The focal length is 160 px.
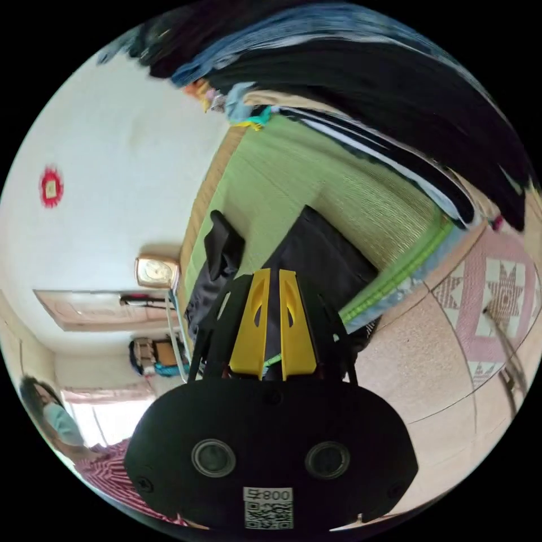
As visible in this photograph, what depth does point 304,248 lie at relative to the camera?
1.061 feet

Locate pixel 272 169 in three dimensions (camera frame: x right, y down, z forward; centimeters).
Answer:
(-0.3, -31.4, 41.4)

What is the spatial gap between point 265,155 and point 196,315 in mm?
835

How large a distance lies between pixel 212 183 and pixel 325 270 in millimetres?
770

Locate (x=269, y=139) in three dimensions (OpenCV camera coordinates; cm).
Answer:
(-1.7, -45.9, 42.7)

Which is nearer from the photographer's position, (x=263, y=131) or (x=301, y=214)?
(x=301, y=214)

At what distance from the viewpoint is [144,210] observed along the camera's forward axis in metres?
0.76

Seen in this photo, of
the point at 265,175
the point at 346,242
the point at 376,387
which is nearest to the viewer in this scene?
the point at 346,242

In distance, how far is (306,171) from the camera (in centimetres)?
33.3

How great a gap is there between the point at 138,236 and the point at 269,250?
107.3 cm

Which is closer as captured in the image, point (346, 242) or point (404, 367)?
point (346, 242)

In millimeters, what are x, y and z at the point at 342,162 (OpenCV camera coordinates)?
(145, -236, 267)

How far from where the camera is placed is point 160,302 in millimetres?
1397

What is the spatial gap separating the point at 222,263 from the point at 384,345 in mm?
891

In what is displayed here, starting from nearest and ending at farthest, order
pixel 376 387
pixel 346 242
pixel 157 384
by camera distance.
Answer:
1. pixel 346 242
2. pixel 376 387
3. pixel 157 384

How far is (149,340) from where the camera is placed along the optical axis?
1955 mm

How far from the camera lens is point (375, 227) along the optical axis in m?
0.23

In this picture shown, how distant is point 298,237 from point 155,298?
168.1 cm

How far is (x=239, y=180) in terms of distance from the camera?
1.780ft

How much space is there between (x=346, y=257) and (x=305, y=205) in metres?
0.14

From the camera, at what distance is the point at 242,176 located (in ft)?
1.73

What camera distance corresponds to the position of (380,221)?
22.8cm

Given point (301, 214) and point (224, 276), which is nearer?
point (301, 214)
